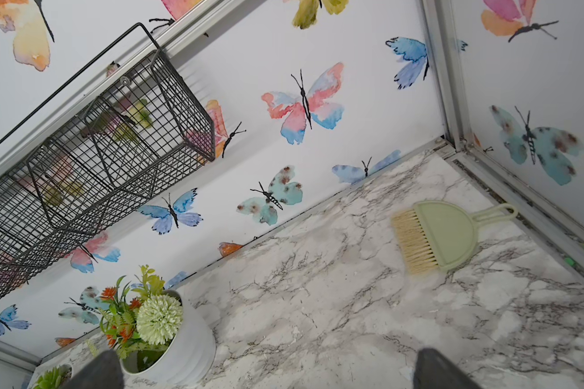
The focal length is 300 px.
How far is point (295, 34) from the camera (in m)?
0.46
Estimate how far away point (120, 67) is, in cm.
42.9
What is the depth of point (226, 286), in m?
0.63
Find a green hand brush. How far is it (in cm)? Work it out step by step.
Pixel: (434, 230)
Edge pixels: (453, 204), (459, 265)
Apparent size = √((459 - 453)² + (265 - 204)²) = 61 px
Real size ≈ 9.4 cm
Depth = focal length × real size / apparent size = 300 × 9.4 / 61 = 46.2 cm
